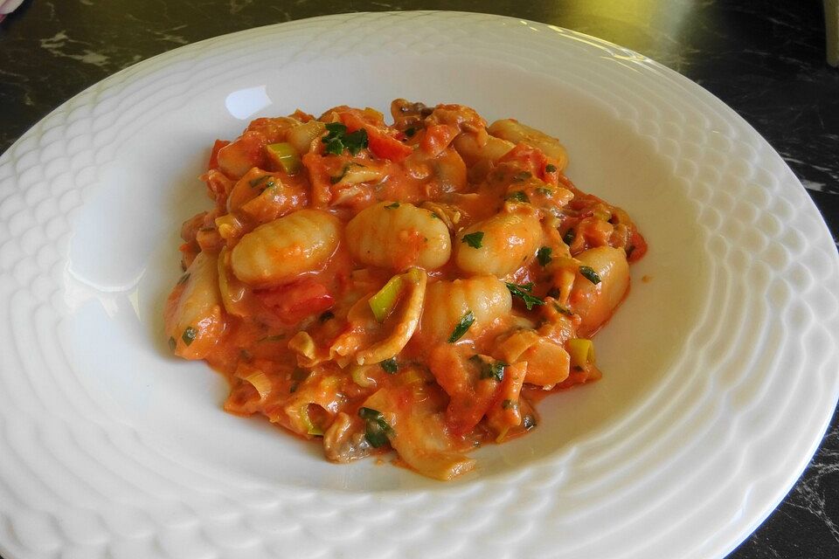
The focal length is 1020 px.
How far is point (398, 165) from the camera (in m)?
0.332
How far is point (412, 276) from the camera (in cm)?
29.4
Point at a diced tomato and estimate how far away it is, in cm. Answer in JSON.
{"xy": [461, 388], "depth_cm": 28.3}
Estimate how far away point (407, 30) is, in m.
0.399
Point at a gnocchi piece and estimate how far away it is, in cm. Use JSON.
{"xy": [286, 248], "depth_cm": 30.1}
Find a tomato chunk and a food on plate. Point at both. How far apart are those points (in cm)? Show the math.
Tomato chunk: pixel (296, 300), depth ≈ 30.6 cm
Food on plate: pixel (399, 280), depth ≈ 29.4 cm
Difference across the image ≈ 3.2 cm
Depth difference = 30.6 - 29.4 = 1.2 cm
Total distance = √(difference across the image² + depth difference²) = √(3.2² + 1.2²) = 3.4 cm
